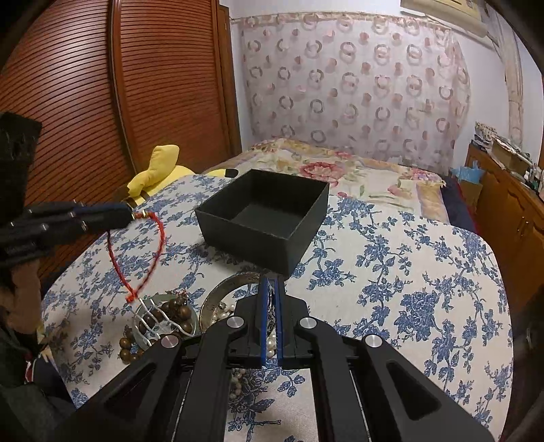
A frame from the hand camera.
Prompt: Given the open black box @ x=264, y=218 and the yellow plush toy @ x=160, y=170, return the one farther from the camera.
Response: I'd go with the yellow plush toy.

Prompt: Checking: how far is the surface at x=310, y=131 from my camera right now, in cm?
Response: 195.6 centimeters.

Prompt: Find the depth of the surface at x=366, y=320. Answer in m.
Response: Depth: 0.174 meters.

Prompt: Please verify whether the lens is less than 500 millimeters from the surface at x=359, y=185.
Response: no

